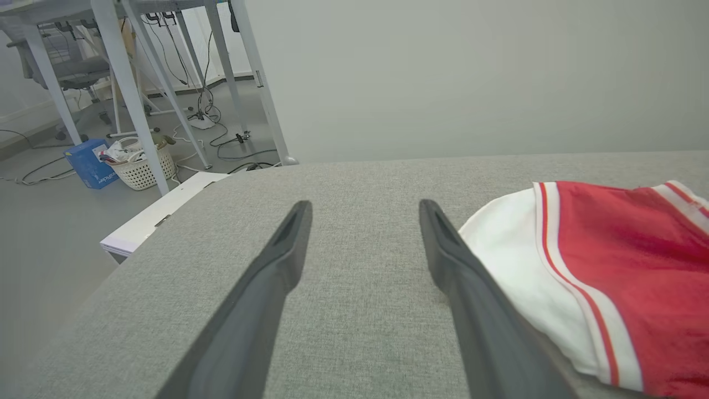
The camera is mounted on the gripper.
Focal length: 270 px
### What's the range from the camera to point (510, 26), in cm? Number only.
43.7

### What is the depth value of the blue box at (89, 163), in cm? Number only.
115.0

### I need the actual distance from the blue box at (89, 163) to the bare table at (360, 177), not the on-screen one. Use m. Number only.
1.433

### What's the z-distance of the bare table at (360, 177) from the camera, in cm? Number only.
34.5

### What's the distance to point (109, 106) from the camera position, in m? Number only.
1.984

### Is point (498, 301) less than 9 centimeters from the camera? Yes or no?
Yes

